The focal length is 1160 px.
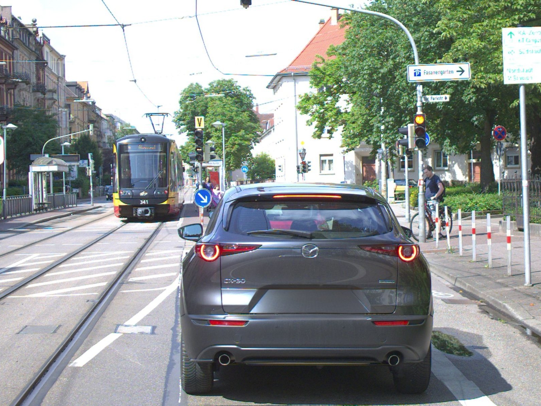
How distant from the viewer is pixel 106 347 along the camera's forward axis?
1071 cm

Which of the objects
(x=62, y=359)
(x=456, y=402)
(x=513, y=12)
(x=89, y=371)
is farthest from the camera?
(x=513, y=12)

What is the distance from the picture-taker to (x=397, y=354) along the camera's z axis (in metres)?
7.63

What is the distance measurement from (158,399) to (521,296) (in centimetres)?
784

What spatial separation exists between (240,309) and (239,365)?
0.58 meters

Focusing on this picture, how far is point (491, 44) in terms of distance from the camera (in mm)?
33996

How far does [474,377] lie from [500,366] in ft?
2.62

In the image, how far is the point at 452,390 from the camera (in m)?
8.79

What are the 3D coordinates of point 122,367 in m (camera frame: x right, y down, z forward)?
(-1.22, 1.35, 9.61)

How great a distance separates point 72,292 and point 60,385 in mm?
7692

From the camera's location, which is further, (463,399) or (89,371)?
(89,371)

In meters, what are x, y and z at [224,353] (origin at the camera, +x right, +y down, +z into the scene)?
(-0.31, 0.99, 7.67)

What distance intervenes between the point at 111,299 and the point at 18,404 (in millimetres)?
7389

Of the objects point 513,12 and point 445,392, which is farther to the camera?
point 513,12

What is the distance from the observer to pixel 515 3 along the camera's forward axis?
3408 cm

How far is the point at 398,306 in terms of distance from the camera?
7.76 meters

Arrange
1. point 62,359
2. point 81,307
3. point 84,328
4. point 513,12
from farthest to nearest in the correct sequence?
point 513,12
point 81,307
point 84,328
point 62,359

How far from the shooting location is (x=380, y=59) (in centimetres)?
4676

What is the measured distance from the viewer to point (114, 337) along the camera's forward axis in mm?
11443

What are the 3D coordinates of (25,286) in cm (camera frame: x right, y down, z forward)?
(-370, 125, 1748)

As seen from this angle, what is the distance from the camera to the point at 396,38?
1841 inches

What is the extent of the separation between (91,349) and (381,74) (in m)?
40.1

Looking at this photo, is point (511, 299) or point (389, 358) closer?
point (389, 358)
